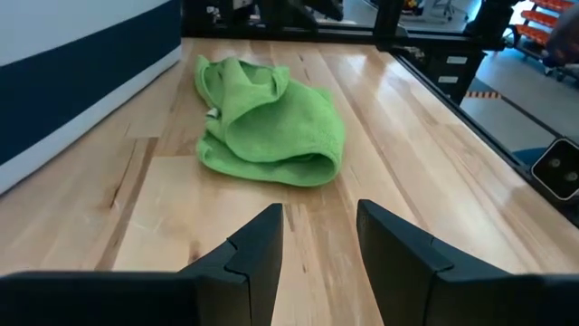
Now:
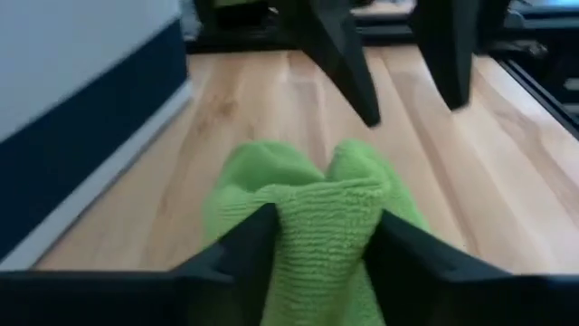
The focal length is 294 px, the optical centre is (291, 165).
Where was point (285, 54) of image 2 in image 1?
[248, 42]
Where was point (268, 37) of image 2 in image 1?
[235, 28]
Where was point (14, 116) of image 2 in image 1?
[102, 24]
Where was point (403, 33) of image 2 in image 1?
[331, 34]
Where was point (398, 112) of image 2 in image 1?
[327, 76]
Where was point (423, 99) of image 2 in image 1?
[344, 71]
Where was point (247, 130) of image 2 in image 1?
hidden
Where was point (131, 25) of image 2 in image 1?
out of view
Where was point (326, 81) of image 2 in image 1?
[278, 57]
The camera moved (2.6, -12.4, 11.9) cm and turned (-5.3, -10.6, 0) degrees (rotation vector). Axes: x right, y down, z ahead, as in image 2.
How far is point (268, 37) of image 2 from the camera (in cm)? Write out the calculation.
Same point in image 1: (235, 28)
Lens distortion: small
With the camera's turn undone = (235, 28) rotated by (5.3, 10.6, 0) degrees = (289, -4)
Parallax in y = -4 − 37 = -41 px
Pixels from centre = -4 − 165 = -169 px
Depth = (focal length × move down − pixels from centre × move ahead) ÷ parallax = (294 × (-12.4) − (-169) × 11.9) ÷ (-41) = (-3645.6 − (-2011.1)) ÷ (-41) = -1634.5 ÷ (-41) = 39.9 cm
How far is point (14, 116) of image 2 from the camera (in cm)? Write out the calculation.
Same point in image 1: (102, 24)
Lens distortion: small
With the camera's turn undone = (102, 24) rotated by (5.3, 10.6, 0) degrees = (165, 4)
Parallax in x = 165 − 14 = 151 px
Pixels from centre = 165 − 291 = -126 px
Depth = (focal length × move right − pixels from centre × move ahead) ÷ parallax = (294 × 2.6 − (-126) × 11.9) ÷ 151 = (764.4 − (-1499.4)) ÷ 151 = 2263.8 ÷ 151 = 15.0 cm
